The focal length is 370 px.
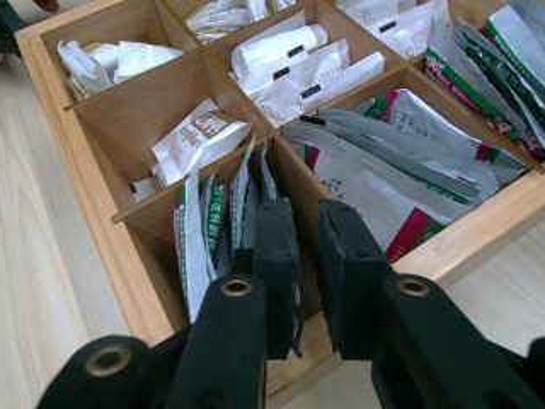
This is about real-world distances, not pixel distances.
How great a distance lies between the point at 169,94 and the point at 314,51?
0.081 meters

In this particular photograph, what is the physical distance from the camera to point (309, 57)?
0.183m

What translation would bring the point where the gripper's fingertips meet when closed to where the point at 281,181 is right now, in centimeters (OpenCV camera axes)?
(-0.4, -1.7, 5.1)

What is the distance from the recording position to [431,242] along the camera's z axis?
12.2 cm

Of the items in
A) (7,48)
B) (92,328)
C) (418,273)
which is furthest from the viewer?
(7,48)

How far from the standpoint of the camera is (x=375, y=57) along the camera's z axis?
0.170 meters

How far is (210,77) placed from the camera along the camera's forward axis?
19.4cm

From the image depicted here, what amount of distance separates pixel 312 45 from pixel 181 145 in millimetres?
89

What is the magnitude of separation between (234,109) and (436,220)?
10.6 cm

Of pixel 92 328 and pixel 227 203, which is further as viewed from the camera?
pixel 92 328

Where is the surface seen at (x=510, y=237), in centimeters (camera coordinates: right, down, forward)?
(10.3, 1.4, 16.0)

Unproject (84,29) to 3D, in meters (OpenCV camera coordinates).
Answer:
(-0.108, -0.101, 0.211)

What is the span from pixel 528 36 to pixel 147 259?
0.580ft

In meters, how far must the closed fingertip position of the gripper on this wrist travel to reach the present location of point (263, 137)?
0.052

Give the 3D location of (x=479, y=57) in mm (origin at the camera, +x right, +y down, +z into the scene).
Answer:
(82, -58, 146)

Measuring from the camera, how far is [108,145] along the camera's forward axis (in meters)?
0.193

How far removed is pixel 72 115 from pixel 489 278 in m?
0.218

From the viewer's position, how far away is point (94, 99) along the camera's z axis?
172mm

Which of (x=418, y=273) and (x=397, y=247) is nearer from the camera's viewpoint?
(x=418, y=273)

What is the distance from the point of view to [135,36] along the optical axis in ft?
0.755

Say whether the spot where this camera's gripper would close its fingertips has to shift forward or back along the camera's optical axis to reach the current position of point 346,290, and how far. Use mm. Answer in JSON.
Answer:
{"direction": "back", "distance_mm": 38}

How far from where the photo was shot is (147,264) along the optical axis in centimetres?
13.5

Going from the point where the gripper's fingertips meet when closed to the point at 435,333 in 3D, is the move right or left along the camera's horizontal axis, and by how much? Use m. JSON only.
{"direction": "right", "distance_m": 0.017}

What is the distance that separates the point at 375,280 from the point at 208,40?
194 millimetres

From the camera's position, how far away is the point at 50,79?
18.0 centimetres

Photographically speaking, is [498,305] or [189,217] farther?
[498,305]

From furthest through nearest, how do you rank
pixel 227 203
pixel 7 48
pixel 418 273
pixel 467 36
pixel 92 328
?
pixel 7 48 > pixel 92 328 > pixel 467 36 > pixel 227 203 > pixel 418 273
